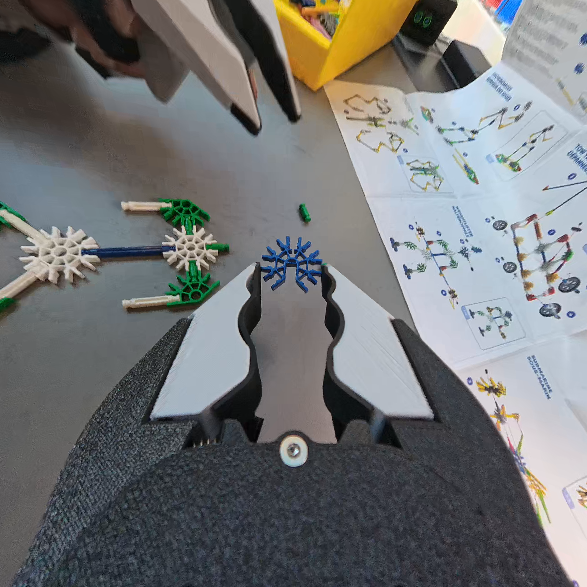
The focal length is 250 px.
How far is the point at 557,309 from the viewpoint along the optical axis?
0.263 meters

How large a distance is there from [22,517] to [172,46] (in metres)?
0.224

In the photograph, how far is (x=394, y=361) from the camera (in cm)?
7.7

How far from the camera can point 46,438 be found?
0.127 metres

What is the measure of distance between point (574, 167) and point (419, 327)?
0.249m

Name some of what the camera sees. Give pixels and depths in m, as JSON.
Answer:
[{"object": "white-and-green rod assembly", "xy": [190, 247], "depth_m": 0.186}, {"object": "blue connector", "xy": [290, 263], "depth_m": 0.149}]

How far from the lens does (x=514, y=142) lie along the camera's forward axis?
317 mm

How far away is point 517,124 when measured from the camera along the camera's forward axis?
0.317 m

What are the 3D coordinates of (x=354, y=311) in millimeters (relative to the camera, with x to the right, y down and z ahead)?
(24, 7, 99)

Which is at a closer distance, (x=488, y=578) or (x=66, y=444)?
(x=488, y=578)

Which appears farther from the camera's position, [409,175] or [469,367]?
[409,175]

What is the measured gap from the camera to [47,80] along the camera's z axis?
7.85 inches

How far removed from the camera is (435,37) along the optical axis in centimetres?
43.8

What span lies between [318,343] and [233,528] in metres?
0.152

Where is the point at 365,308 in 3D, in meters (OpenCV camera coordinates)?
(0.029, 0.006, 0.100)

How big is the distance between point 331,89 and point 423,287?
0.276 meters

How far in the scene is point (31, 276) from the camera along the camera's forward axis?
145 mm

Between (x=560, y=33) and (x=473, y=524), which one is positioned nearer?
(x=473, y=524)
